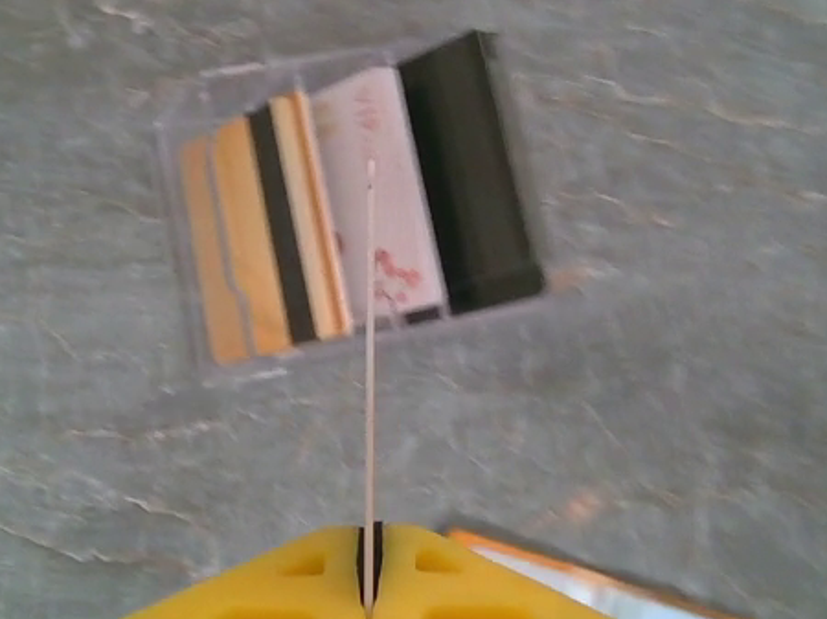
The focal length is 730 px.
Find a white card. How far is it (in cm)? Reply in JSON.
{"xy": [403, 215], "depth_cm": 24.8}
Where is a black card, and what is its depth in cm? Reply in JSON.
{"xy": [467, 177], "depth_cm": 25.4}
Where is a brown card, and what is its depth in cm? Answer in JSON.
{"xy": [237, 250], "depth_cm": 26.2}
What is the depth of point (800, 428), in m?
0.348
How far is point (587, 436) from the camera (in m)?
0.316
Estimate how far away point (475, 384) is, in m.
0.306
